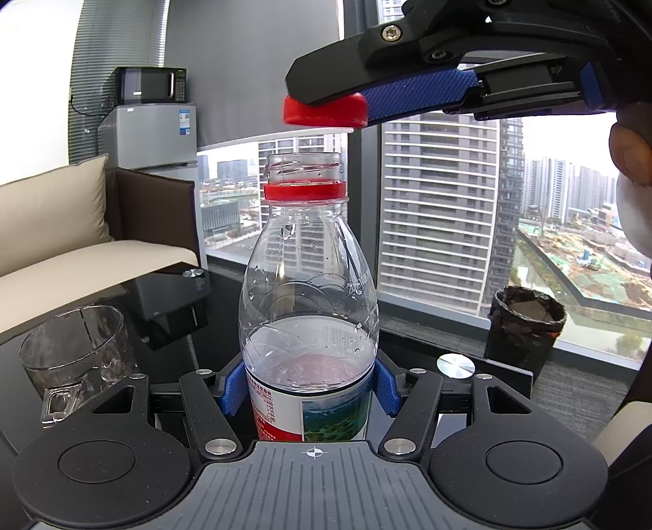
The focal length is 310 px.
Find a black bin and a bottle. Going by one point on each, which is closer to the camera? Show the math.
Black bin: at (528, 319), depth ≈ 68.9 cm
Bottle: at (309, 306), depth ≈ 10.8 cm
Compare the depths: 10.8 < 68.9
Closer to the camera: bottle
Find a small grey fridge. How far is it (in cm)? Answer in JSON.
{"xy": [150, 137], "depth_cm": 128.1}
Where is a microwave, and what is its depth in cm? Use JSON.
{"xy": [130, 85], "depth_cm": 116.7}
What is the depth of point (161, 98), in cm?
133.8
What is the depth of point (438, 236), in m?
1.13
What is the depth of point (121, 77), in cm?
110.7
